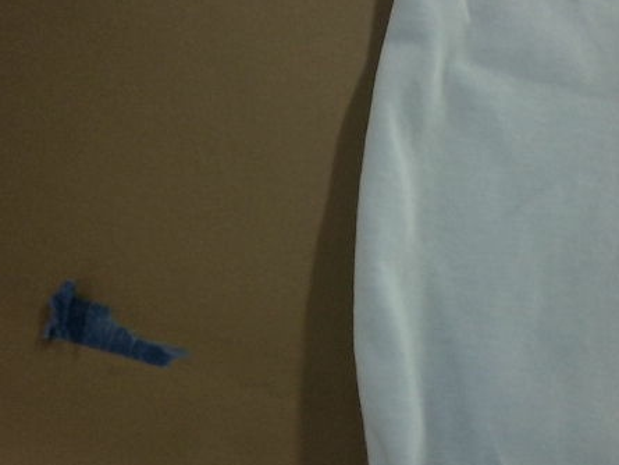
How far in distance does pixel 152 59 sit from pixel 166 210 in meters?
0.039

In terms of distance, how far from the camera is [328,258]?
0.171 m

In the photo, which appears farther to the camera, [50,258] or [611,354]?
[611,354]

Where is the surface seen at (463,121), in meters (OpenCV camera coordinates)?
(0.044, -0.031, 0.179)

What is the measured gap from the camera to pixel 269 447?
0.167 m

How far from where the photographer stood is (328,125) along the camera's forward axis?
6.81 inches

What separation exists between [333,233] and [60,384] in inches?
2.96

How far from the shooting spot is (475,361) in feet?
0.578

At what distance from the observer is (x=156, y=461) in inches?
6.39

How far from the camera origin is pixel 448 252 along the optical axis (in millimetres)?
177

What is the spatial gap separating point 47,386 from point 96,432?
0.62 inches

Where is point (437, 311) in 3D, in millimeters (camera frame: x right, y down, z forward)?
(35, 21, 175)

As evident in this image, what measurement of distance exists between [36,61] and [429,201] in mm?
106

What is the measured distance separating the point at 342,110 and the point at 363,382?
2.83 inches

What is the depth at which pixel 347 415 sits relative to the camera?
6.68 inches

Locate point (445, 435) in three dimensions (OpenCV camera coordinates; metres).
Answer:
(0.037, 0.054, 0.174)

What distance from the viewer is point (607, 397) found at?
0.181 m

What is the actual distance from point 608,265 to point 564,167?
3.1 centimetres

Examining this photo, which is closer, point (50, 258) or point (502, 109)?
point (50, 258)

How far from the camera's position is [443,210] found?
0.177 meters
